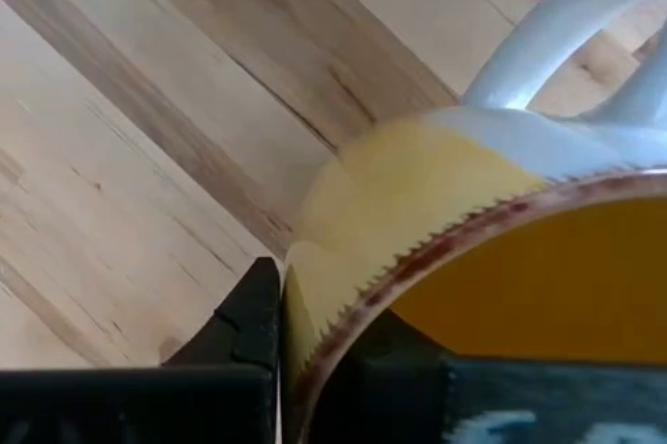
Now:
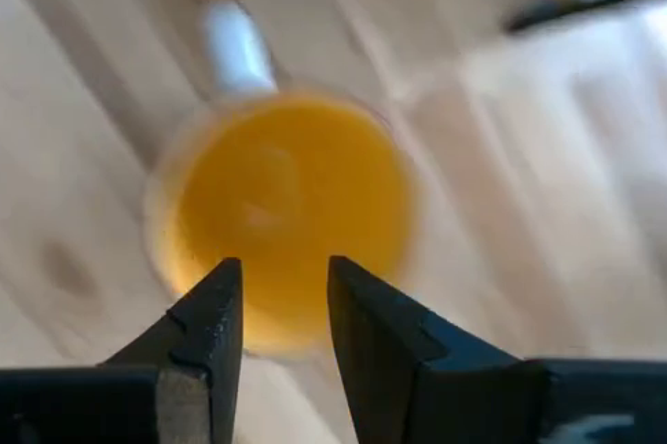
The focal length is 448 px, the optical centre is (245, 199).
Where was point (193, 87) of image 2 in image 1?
[288, 111]
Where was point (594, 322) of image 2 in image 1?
out of view
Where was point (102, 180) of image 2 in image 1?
[202, 255]
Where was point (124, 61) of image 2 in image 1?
[193, 101]
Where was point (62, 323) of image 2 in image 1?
hidden
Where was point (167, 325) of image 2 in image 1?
on the gripper
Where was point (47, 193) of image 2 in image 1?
[145, 280]
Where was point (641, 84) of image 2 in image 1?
out of view
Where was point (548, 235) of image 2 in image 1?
out of view
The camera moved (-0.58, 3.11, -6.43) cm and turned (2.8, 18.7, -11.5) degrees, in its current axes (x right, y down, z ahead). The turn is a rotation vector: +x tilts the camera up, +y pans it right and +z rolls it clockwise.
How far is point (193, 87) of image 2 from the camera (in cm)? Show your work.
In image 1: (288, 111)
Lens distortion: small
Without the rotation = (288, 111) rotated by (-2.8, -18.7, 11.5) degrees = (156, 128)
Disparity in y = 128 - 87 = 41 px
Pixels from centre = 128 - 199 = -71 px
Depth = (focal length * move down - pixels from centre * move ahead) / disparity = (448 * 3.11 - (-71) * (-6.43)) / 41 = (1393.28 - 456.53) / 41 = 936.75 / 41 = 22.8 cm
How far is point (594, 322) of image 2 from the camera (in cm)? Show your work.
In image 1: out of view, so can't triangulate
Depth by eye: about 27.6 cm
